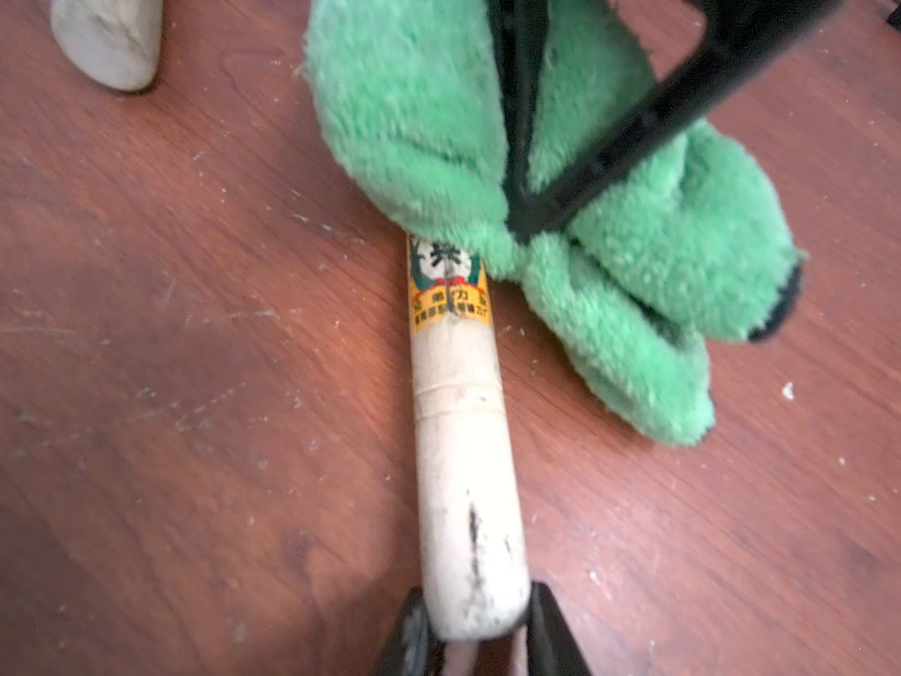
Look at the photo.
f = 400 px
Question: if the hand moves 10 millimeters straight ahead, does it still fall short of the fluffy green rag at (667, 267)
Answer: yes

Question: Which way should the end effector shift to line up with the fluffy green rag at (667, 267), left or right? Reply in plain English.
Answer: From the hand's current position, the fluffy green rag at (667, 267) is to the right.

